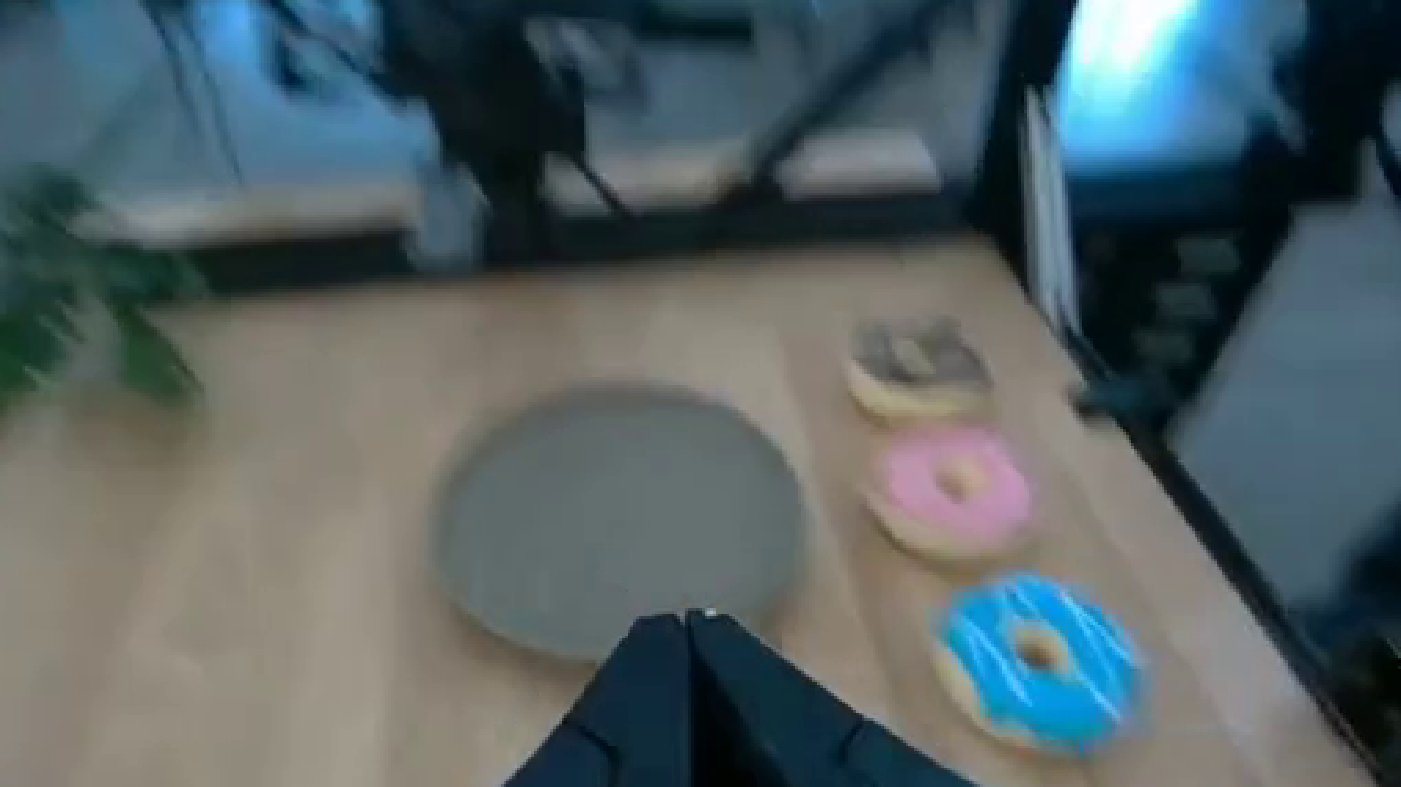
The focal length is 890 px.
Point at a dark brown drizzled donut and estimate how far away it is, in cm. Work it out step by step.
Position in the image: (917, 356)
Endpoints: (854, 350), (978, 355)
Span in the image = √((978 - 854)² + (355 - 350)²) = 124 px
True span ≈ 7.8 cm
Depth = focal length × true span / span in the image = 890 × 7.8 / 124 = 56.0 cm
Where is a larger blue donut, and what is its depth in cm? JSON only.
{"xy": [1058, 689], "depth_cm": 37.3}
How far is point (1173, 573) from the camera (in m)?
0.445
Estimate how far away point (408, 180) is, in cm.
75.4
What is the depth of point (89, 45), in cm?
304.6
